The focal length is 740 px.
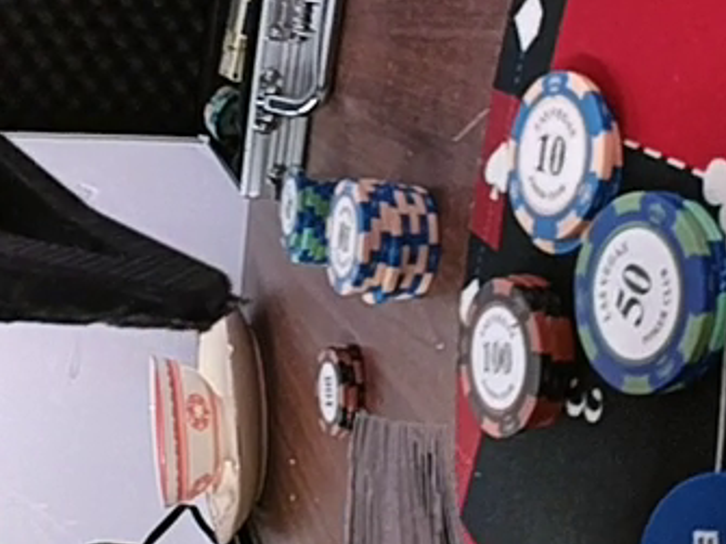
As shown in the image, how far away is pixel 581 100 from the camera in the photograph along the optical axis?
154 millimetres

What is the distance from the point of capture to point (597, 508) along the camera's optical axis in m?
0.155

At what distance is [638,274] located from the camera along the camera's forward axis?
0.136m

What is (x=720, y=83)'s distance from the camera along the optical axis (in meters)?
0.122

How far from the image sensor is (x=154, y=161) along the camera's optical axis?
596 millimetres

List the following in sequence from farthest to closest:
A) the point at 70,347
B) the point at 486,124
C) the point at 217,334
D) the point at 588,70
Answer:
the point at 70,347, the point at 217,334, the point at 486,124, the point at 588,70

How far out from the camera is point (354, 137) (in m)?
0.329

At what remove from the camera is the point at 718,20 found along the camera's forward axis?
122 mm

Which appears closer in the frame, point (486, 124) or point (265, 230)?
point (486, 124)

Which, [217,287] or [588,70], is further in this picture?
[588,70]

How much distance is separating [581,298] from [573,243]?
15 millimetres

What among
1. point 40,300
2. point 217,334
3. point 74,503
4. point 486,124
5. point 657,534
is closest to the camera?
point 40,300

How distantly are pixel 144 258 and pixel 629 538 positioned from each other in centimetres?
11.3

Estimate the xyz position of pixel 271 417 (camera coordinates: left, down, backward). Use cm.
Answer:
(6.0, 9.6, -47.8)

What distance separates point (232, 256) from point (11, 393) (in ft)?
0.813

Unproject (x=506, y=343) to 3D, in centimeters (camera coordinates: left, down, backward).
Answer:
(-3.5, 1.7, -17.6)

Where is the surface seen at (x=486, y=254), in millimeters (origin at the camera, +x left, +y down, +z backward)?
(-35, -5, -207)

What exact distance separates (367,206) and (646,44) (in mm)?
115

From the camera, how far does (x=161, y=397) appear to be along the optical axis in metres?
0.513

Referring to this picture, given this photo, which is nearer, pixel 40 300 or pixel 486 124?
pixel 40 300

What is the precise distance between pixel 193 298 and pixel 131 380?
1.966 ft

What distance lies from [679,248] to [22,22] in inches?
20.97

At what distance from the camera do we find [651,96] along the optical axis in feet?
0.462
